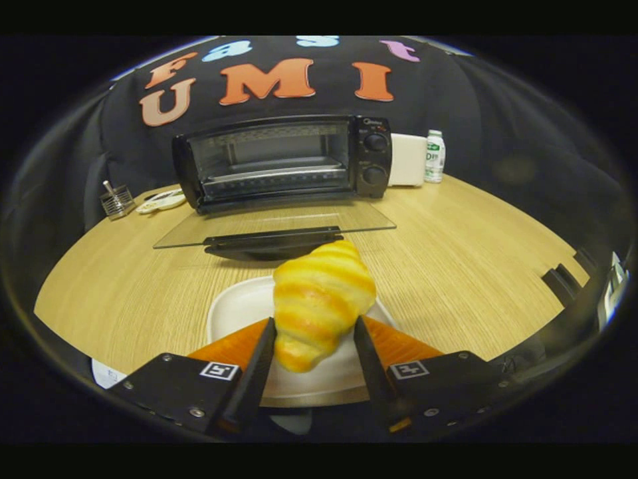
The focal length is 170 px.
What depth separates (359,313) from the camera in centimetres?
13.5

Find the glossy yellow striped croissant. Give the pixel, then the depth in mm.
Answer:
(321, 303), 114 mm

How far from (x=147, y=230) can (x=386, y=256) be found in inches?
20.75

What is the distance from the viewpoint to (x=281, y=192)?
34.3cm

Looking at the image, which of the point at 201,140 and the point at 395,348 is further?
the point at 201,140

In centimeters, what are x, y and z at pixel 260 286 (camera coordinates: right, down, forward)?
(-6.1, 5.0, 16.8)

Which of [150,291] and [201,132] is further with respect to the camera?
[201,132]

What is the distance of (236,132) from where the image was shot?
0.25m

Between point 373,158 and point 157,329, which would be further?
point 373,158

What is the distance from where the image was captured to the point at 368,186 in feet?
1.16

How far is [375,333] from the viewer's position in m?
0.10

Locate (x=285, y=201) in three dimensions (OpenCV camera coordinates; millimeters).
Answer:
(-69, -82, 350)

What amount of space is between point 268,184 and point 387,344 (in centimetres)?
34.3

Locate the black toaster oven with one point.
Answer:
[282, 163]

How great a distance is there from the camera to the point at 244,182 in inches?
12.51

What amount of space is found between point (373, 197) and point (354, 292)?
12.04 inches

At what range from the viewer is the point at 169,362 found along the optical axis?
3.9 centimetres

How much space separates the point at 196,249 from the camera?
0.729 ft

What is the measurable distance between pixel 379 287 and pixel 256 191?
0.30 meters
